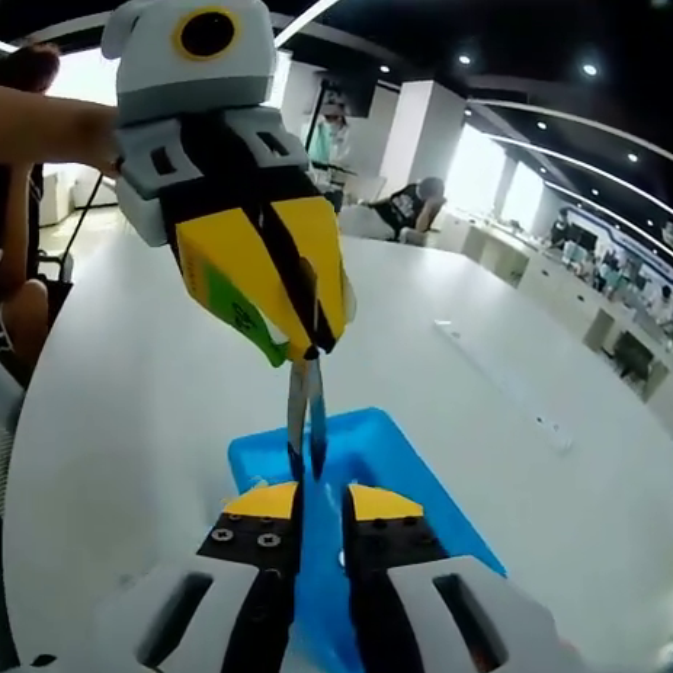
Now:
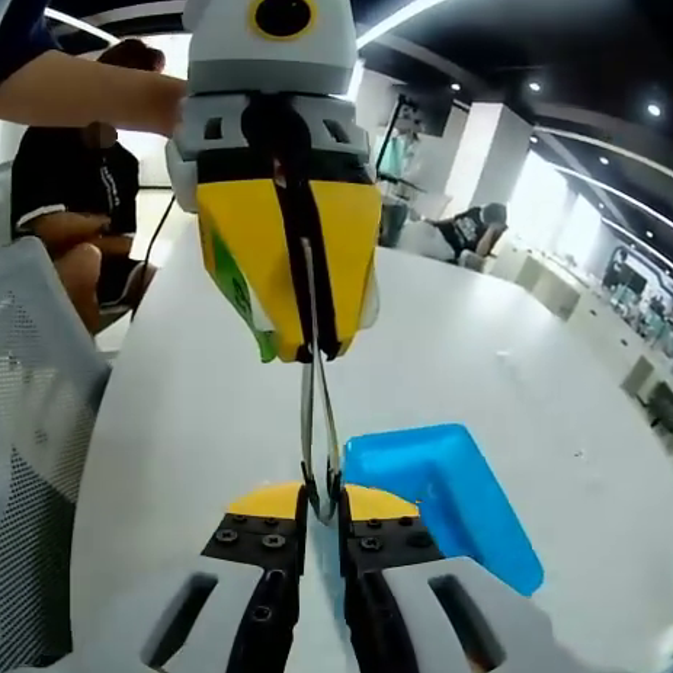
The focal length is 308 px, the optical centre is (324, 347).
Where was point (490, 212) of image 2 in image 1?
[426, 187]
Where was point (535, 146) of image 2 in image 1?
[470, 118]
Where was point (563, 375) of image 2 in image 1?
[513, 337]
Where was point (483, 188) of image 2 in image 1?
[419, 165]
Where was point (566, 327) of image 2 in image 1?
[518, 292]
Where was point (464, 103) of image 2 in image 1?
[392, 84]
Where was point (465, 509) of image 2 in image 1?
hidden
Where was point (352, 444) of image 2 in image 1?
[236, 443]
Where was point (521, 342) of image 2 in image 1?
[462, 308]
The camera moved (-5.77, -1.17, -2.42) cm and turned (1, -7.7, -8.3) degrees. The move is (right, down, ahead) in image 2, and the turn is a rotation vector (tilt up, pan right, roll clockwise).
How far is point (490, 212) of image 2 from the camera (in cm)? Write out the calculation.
In image 1: (426, 187)
Lens distortion: too large to triangulate
Depth ≈ 188.3 cm
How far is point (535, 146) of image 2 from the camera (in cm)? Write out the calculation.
In image 1: (470, 118)
Lens distortion: too large to triangulate
Depth ≈ 306.9 cm
